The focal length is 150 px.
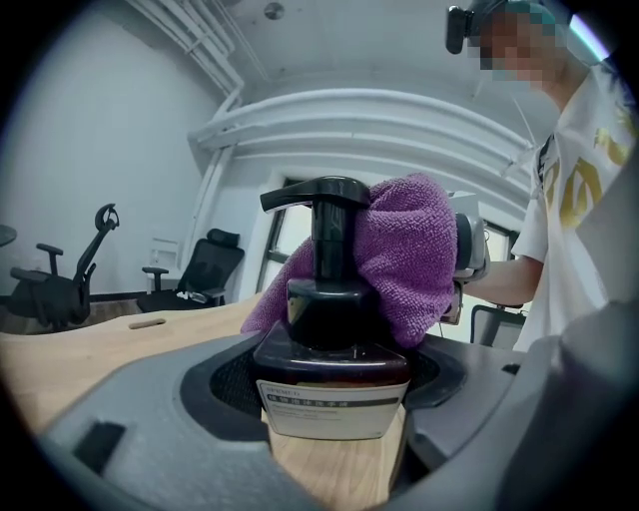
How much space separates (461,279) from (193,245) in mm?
1957

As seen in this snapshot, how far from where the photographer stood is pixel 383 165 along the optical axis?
1.09m

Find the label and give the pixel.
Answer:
(334, 407)

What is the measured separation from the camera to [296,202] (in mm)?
91

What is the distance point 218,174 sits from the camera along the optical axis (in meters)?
1.30

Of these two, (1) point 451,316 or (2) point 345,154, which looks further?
(2) point 345,154

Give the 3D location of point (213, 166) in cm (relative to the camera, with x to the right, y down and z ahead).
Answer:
(-124.2, -99.2, 130.5)

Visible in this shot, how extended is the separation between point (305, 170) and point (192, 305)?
150.0 centimetres

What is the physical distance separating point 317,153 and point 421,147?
882 millimetres

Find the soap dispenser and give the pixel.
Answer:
[334,364]

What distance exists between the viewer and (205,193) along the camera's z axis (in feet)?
4.28

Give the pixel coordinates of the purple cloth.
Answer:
(411, 262)

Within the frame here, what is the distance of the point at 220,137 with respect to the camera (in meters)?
1.15

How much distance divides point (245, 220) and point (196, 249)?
55.1 centimetres

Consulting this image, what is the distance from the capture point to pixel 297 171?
1.36m

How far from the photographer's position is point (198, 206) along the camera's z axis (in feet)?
4.28

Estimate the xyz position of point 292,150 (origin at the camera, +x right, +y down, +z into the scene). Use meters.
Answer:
(-0.329, -1.039, 1.297)

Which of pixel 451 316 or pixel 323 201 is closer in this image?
pixel 323 201

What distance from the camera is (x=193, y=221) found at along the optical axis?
4.287ft

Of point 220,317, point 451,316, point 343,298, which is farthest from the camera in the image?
point 220,317

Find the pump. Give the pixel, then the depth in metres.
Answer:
[322, 199], 0.084 metres
